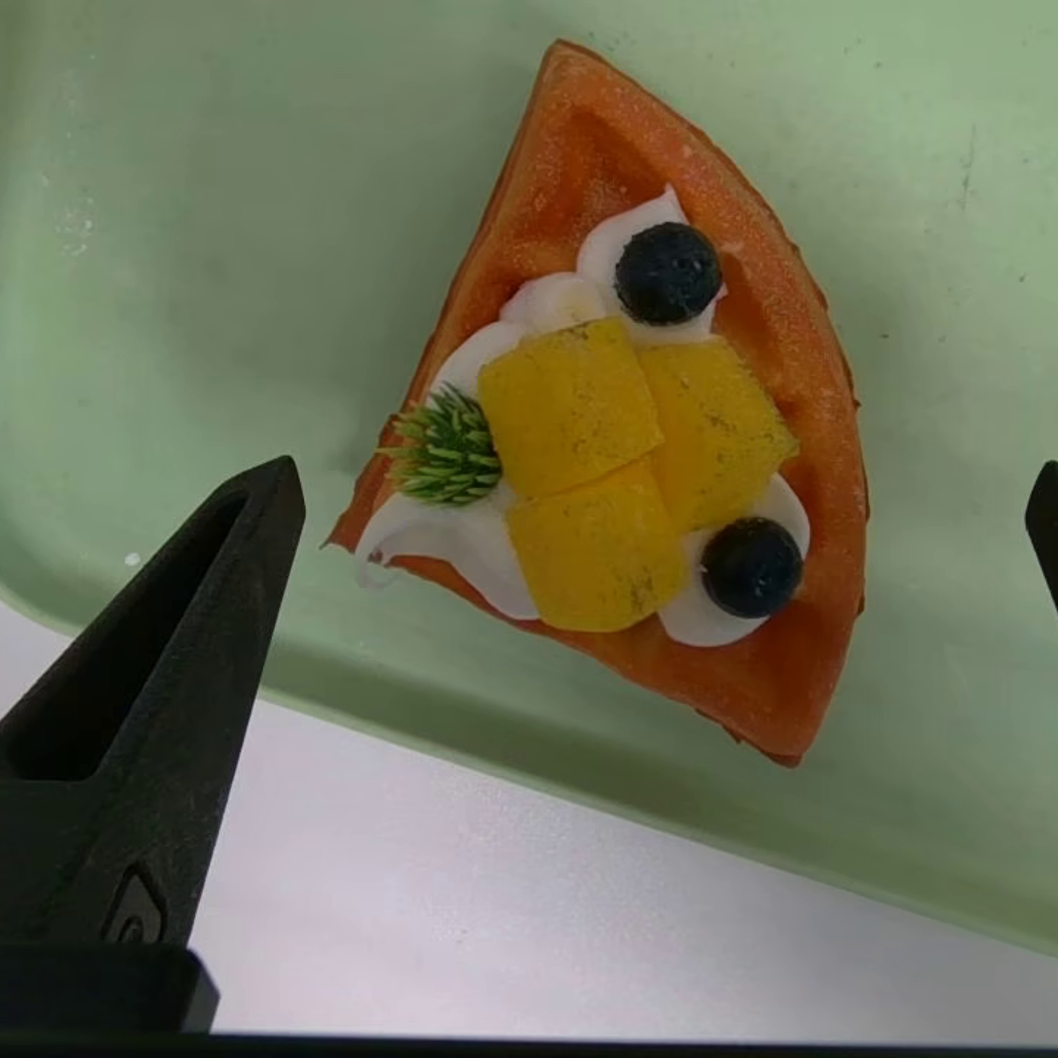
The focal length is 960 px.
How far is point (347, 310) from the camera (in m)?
0.167
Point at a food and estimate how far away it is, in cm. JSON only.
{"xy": [634, 259], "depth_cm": 11.8}
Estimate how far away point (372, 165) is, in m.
0.160
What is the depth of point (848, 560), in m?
0.137
